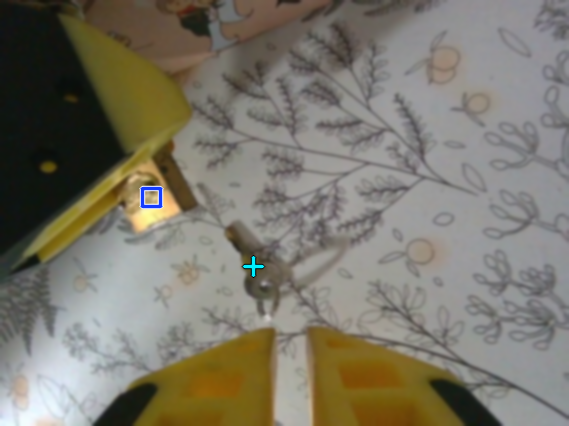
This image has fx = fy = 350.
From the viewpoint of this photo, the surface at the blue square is 108 millimeters away.
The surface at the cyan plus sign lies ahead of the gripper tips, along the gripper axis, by 50 millimeters.
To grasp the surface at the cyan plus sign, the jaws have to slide left.
